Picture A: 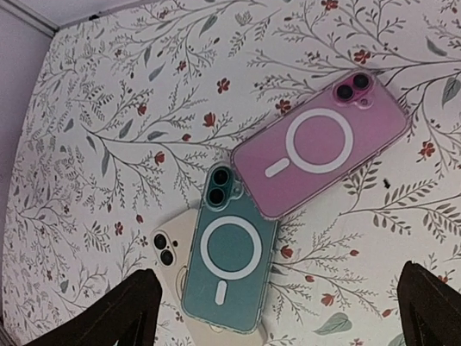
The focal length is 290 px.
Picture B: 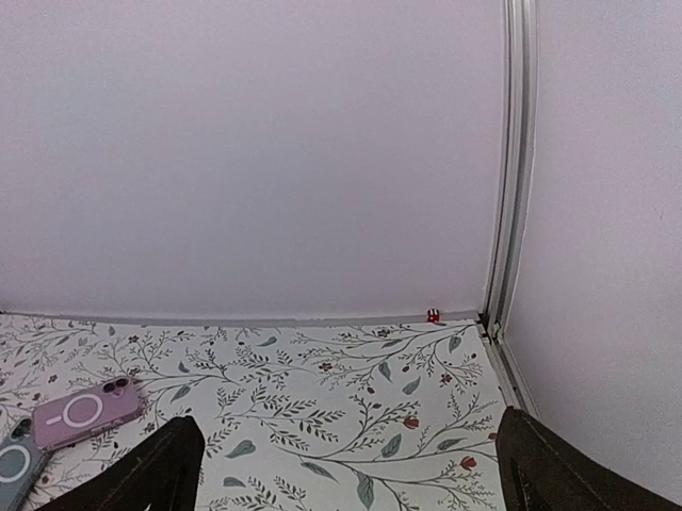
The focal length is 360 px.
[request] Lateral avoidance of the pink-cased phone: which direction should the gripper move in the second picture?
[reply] right
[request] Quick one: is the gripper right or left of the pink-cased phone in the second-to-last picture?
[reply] left
